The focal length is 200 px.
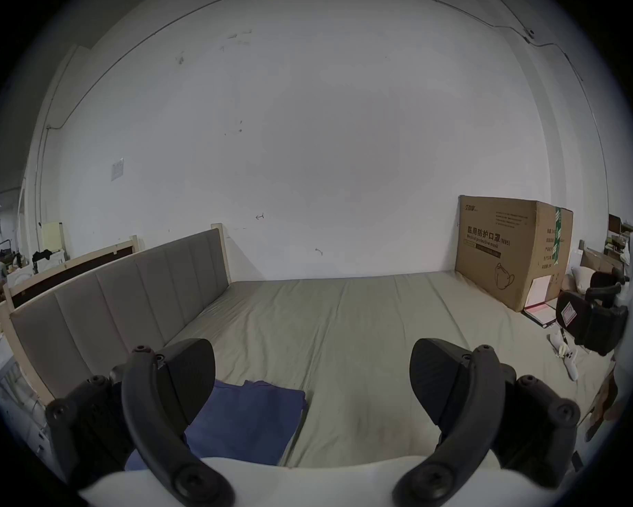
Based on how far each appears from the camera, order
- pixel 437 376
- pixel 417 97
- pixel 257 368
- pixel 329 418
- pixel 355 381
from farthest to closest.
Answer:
pixel 417 97
pixel 257 368
pixel 355 381
pixel 329 418
pixel 437 376

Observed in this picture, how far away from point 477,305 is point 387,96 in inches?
47.32

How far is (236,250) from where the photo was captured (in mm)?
1141

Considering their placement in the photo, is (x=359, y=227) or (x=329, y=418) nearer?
(x=329, y=418)

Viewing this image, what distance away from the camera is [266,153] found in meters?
0.988

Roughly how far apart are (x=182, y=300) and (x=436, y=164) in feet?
4.909

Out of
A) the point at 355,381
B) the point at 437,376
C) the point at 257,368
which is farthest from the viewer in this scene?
the point at 257,368

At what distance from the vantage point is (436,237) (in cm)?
106.8

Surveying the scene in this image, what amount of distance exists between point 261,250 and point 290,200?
341mm

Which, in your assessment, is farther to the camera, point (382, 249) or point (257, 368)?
point (382, 249)

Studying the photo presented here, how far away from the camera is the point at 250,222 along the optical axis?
3.590ft

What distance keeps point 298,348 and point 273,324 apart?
177mm

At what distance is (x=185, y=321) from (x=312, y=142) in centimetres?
108.4

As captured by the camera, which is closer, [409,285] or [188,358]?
[188,358]

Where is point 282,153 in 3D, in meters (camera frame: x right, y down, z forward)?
(-0.188, -0.553, 0.985)

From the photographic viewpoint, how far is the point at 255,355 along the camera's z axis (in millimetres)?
537

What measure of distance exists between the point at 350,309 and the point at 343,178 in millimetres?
678

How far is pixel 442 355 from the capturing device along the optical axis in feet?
0.211

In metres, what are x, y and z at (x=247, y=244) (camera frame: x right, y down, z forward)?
(-0.412, -0.055, 1.129)

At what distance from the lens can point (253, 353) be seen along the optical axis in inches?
21.48

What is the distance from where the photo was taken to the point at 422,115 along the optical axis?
0.865 m

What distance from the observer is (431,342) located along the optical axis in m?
0.075

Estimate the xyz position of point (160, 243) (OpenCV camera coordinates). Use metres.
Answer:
(-1.172, -0.073, 1.162)
